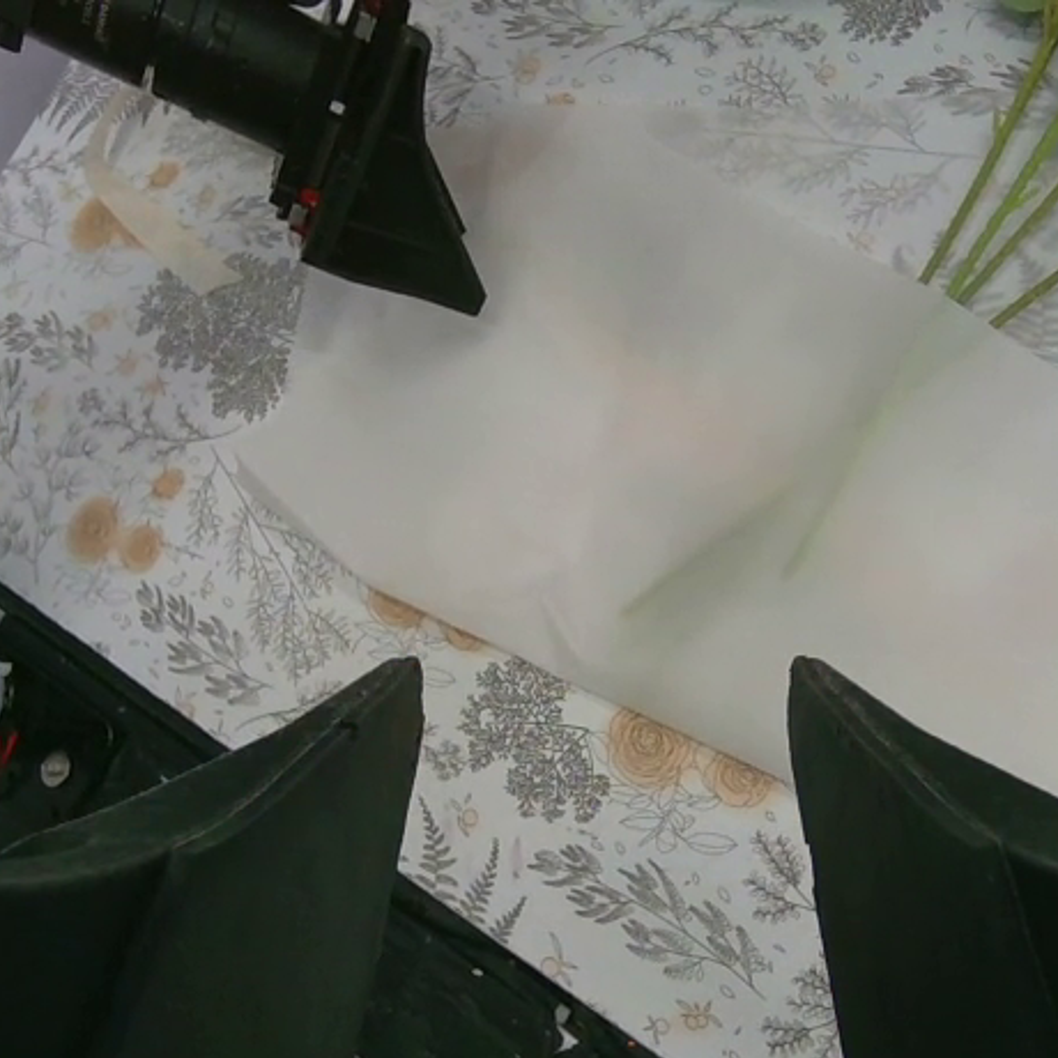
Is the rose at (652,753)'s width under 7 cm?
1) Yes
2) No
1) Yes
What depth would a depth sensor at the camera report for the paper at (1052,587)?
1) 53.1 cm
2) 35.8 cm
2) 35.8 cm
